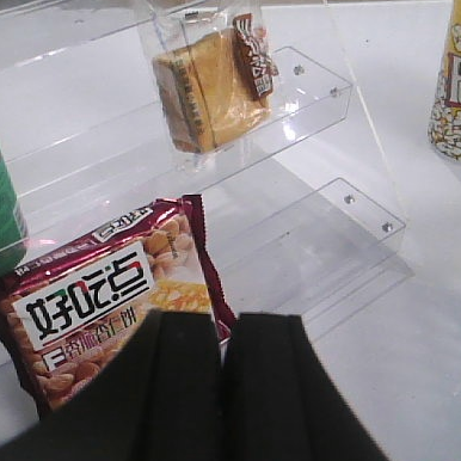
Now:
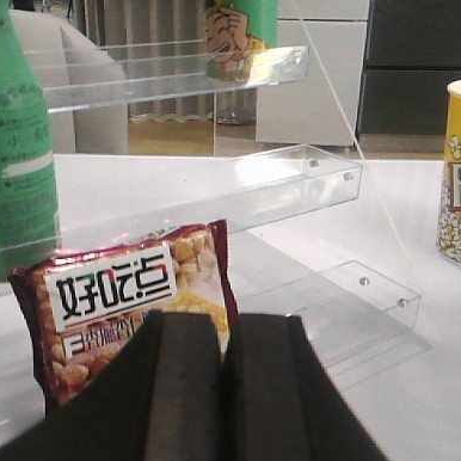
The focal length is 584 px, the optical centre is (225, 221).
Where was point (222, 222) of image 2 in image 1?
[197, 197]
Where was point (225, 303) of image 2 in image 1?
[204, 278]
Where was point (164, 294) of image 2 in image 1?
[141, 289]
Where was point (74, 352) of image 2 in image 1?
[57, 364]
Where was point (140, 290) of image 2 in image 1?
[115, 293]
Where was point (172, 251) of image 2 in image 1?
[145, 246]
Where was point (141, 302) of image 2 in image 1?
[118, 303]
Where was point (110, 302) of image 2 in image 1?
[86, 312]
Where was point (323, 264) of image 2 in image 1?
[308, 167]
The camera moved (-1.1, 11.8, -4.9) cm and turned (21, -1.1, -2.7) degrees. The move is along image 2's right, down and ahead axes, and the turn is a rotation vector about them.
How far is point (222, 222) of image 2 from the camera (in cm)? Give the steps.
Same point in image 1: (197, 197)
Lens distortion: small
Without the rotation = (197, 197) rotated by (-21, 1.1, 2.7) degrees = (203, 417)
Shift in y = 417 - 222 = 195 px
Pixels from centre = 417 - 221 = 196 px
Depth = (focal length · move down - pixels from centre · move ahead) / shift = (584 · 11.8 - 196 · (-4.9)) / 195 = (6891.2 - (-960.4)) / 195 = 7851.6 / 195 = 40.3 cm
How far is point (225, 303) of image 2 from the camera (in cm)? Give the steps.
Same point in image 1: (204, 278)
Lens distortion: small
Without the rotation = (204, 278) rotated by (-21, 1.1, 2.7) degrees = (205, 512)
Shift in y = 512 - 303 = 209 px
Pixels from centre = 512 - 221 = 291 px
Depth = (focal length · move down - pixels from centre · move ahead) / shift = (584 · 11.8 - 291 · (-4.9)) / 209 = (6891.2 - (-1425.9)) / 209 = 8317.1 / 209 = 39.8 cm
